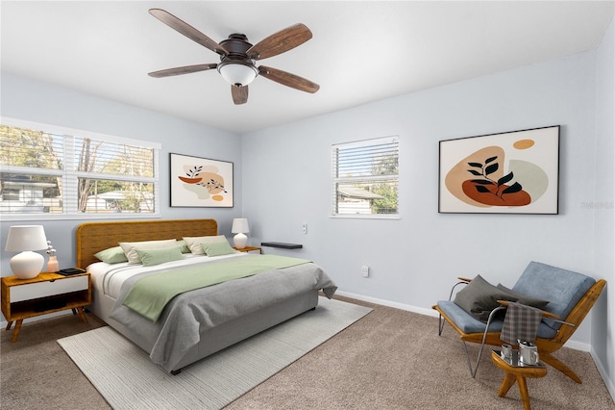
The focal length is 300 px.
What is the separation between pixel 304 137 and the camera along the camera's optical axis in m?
4.73

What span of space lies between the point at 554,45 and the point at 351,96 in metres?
1.98

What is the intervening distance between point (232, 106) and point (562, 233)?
4.02 m

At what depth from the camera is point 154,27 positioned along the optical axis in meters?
2.32

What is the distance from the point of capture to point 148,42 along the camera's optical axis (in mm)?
2520

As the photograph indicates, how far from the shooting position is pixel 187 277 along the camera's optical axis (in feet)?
9.12

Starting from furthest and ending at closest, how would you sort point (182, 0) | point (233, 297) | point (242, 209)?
point (242, 209)
point (233, 297)
point (182, 0)

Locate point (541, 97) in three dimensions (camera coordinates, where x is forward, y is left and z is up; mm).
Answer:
(2865, -2244, 1027)

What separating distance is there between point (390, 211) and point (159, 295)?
9.21 feet

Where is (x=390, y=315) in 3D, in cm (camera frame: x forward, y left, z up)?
(354, -98, -130)

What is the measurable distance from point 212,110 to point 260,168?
136 cm

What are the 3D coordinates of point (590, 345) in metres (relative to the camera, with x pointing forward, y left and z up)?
(2.65, -2.51, -1.25)

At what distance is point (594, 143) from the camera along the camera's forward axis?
2625 millimetres

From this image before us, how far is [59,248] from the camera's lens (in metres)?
3.46

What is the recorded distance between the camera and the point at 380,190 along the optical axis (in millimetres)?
4023

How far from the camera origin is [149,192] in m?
4.36

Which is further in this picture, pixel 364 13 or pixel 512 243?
pixel 512 243

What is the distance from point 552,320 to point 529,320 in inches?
13.4

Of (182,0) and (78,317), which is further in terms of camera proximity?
(78,317)

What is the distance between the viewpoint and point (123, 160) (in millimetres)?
4086

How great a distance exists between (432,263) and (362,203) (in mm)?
1198

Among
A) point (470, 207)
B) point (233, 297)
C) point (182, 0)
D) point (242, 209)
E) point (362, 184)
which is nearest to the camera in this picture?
point (182, 0)

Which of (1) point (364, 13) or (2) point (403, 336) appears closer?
(1) point (364, 13)
